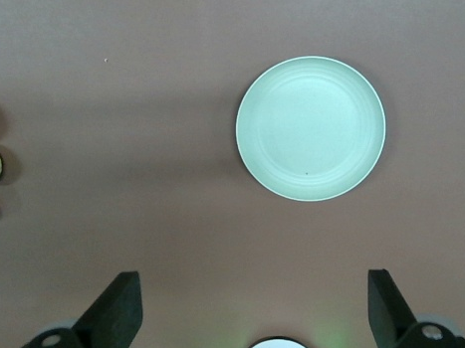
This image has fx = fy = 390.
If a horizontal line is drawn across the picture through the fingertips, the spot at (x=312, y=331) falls below it.
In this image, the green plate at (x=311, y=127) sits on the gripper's right.
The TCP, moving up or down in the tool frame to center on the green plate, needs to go 23 mm up.
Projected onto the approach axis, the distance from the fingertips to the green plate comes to 440 mm.
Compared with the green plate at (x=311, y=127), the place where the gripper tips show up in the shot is lower.
